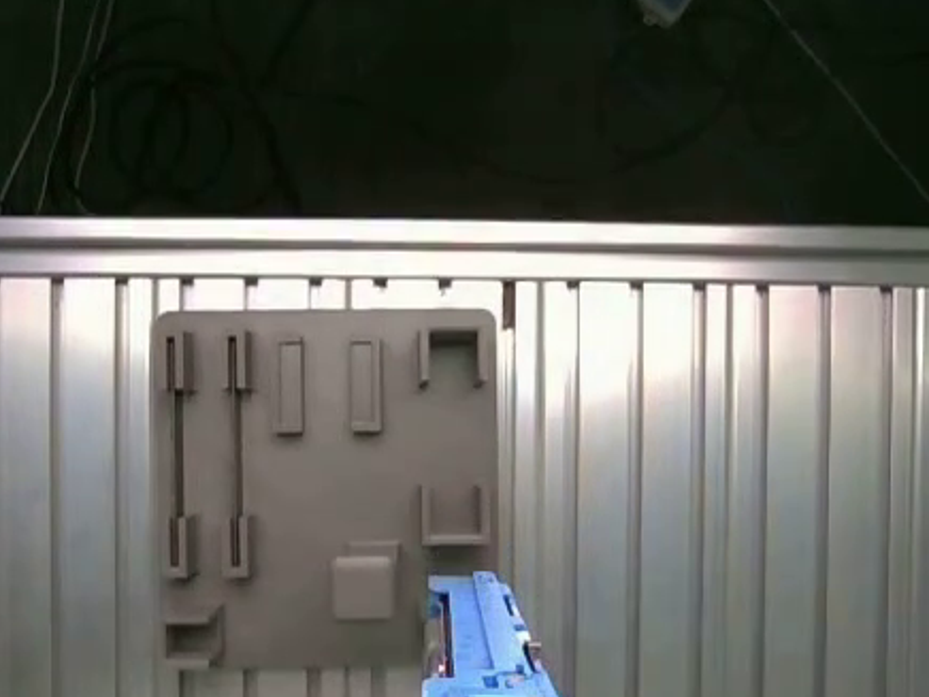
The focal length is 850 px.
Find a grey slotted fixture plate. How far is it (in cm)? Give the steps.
Pixel: (327, 440)
Edges: (324, 313), (327, 667)
Size in pixels = sqrt((327 - 324)^2 + (667 - 313)^2) = 354 px
Actual size: about 21.6 cm
Distance from the camera = focal length * actual size / size in pixels = 850 * 21.6 / 354 = 51.9 cm
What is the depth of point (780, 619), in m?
0.53
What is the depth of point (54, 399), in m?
0.52
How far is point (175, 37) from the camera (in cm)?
133.7
